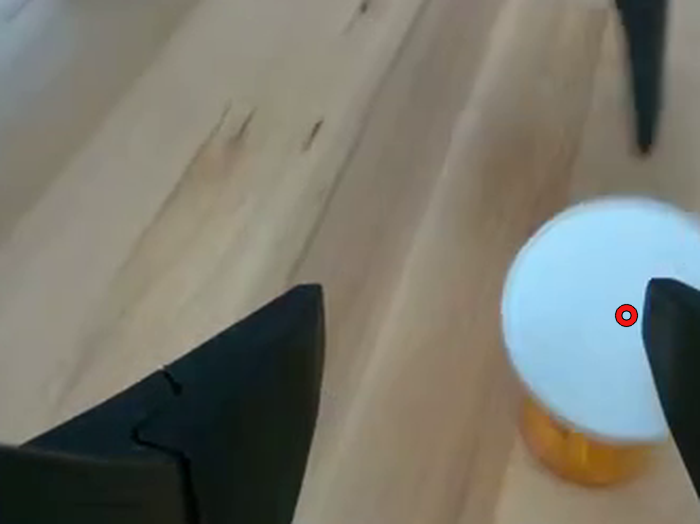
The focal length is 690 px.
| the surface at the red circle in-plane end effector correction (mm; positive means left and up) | (-28, -9) |
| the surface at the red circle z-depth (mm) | 127 |
